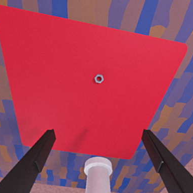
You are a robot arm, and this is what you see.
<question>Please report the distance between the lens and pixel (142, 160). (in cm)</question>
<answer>33.6 cm</answer>
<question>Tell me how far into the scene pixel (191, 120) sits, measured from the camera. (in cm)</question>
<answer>26.1 cm</answer>
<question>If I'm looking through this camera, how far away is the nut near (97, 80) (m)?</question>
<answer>0.215 m</answer>
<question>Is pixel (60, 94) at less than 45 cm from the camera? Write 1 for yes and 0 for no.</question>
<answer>1</answer>
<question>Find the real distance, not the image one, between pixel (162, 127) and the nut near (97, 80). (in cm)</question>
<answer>21.3 cm</answer>
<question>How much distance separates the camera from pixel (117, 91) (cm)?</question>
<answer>22.9 cm</answer>
